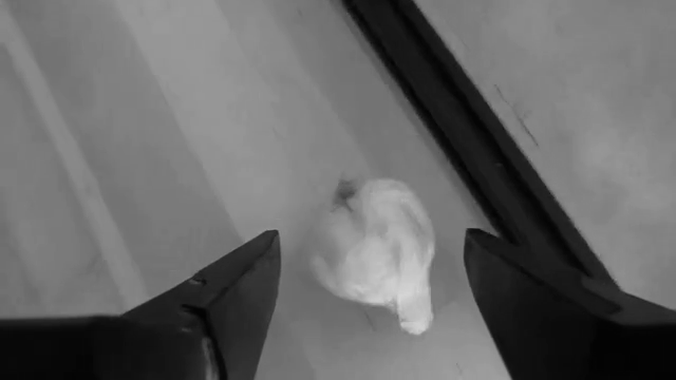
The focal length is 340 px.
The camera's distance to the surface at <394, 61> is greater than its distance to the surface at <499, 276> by 0.083 m.
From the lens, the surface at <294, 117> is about 0.168 m away.
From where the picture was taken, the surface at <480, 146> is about 0.148 m away.
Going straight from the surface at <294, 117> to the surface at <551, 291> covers 0.131 m.
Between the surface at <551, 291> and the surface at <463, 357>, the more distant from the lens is the surface at <463, 357>.
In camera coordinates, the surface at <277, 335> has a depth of 0.154 m.
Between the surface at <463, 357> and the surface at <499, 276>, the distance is 0.083 m.
